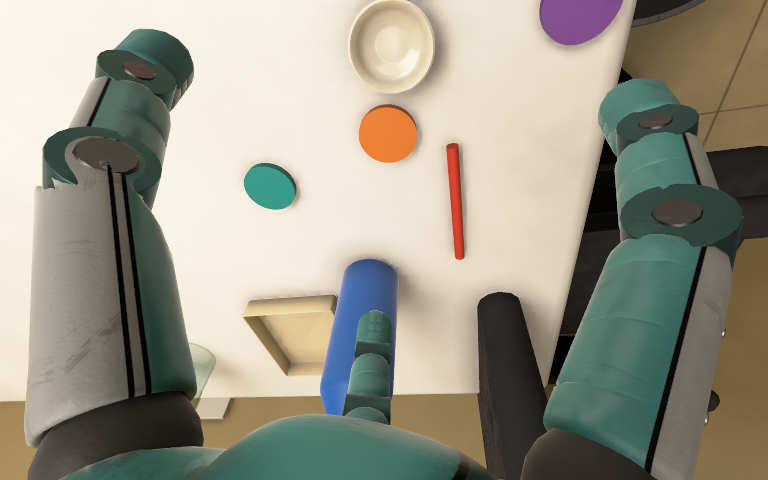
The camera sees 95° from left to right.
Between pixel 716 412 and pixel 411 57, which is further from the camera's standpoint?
pixel 716 412

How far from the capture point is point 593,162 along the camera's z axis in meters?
0.350

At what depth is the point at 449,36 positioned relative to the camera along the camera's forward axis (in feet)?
0.930

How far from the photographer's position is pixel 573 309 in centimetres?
81.8

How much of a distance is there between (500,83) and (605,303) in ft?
0.952

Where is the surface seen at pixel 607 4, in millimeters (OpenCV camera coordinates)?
(163, -172, 256)

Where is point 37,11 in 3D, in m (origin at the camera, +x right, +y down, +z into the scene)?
(-0.289, -0.191, 0.292)

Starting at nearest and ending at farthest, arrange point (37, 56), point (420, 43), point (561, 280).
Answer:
point (420, 43), point (37, 56), point (561, 280)

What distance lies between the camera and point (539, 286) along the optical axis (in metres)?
0.470

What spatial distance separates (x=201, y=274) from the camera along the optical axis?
1.650 ft

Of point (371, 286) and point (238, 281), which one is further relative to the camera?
point (238, 281)

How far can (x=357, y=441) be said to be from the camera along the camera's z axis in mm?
30

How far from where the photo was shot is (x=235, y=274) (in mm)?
498

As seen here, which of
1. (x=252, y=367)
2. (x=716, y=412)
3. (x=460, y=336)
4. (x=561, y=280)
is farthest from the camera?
(x=716, y=412)

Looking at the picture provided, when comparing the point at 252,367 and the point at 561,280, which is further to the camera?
the point at 252,367

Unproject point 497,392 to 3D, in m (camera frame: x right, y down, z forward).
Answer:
(0.128, 0.172, 0.395)

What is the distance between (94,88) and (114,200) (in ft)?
0.118

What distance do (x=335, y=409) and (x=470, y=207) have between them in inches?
9.84

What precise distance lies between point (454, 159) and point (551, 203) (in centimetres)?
12.6

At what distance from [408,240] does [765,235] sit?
0.448m

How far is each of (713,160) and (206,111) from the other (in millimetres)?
755

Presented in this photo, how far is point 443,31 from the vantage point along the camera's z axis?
28.1 centimetres

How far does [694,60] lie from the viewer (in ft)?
3.100
